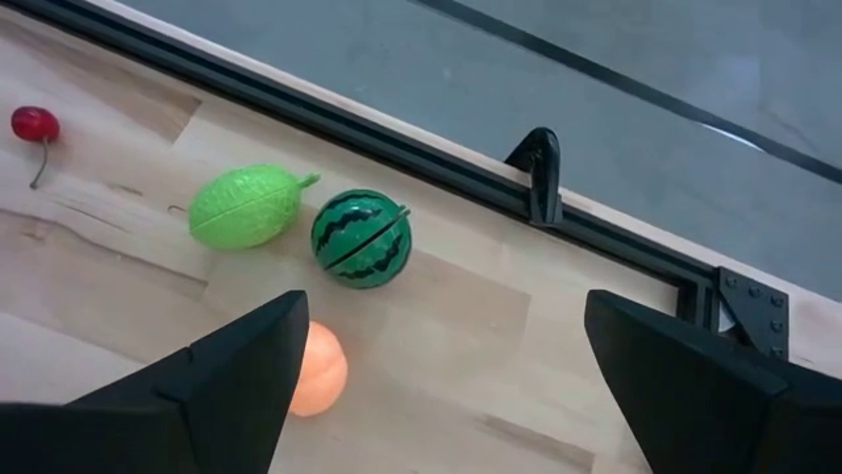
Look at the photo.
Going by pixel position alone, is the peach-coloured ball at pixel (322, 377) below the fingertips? yes
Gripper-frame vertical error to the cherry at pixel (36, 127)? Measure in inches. 1.0 up
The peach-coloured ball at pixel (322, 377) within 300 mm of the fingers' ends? yes
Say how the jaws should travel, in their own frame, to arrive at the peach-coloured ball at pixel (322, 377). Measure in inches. 2.5 to the left, 3.9 down and 3.8 forward
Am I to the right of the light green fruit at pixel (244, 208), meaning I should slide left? yes
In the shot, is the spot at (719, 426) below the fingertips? yes
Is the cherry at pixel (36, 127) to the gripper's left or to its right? left
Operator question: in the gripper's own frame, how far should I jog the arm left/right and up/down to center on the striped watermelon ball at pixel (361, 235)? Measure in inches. 1.7 to the left and 1.1 down
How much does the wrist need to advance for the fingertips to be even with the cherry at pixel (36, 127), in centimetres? 17.9
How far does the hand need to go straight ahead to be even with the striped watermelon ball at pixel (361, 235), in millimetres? 131
